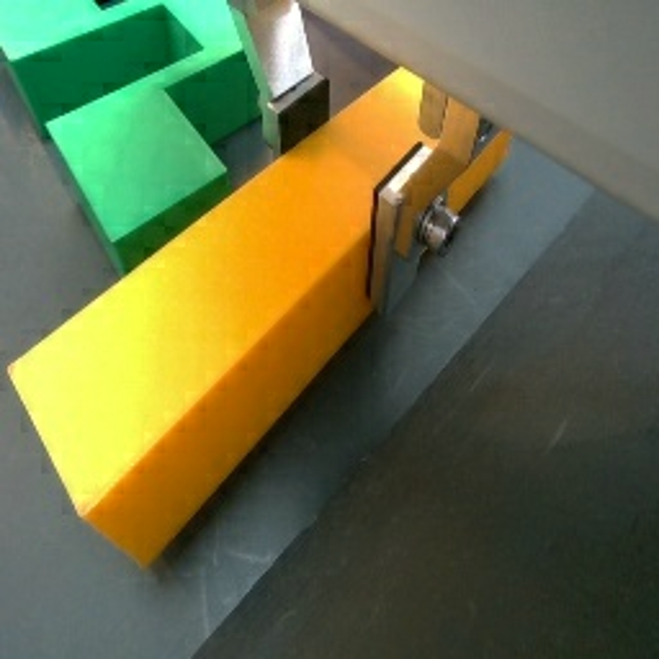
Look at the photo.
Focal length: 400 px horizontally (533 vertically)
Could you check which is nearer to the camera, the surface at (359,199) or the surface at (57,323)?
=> the surface at (359,199)
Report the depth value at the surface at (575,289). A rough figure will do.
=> 133mm
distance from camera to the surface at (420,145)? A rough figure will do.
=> 110mm
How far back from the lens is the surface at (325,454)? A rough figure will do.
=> 136mm
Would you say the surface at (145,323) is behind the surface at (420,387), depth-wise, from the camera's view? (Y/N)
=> N
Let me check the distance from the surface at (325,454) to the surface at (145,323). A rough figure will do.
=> 67mm
